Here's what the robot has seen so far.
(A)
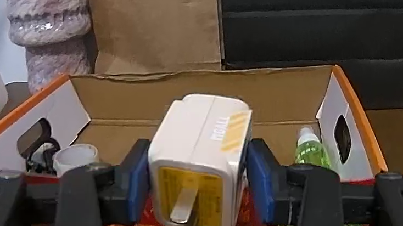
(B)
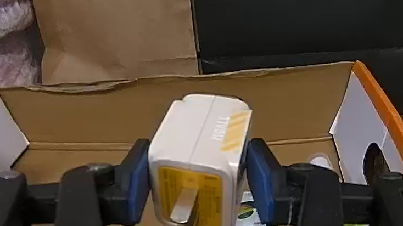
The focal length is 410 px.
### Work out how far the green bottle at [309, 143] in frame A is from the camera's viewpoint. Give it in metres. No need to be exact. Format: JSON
{"value_m": 0.37}

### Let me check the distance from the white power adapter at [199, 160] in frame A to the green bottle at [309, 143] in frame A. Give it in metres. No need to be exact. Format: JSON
{"value_m": 0.27}

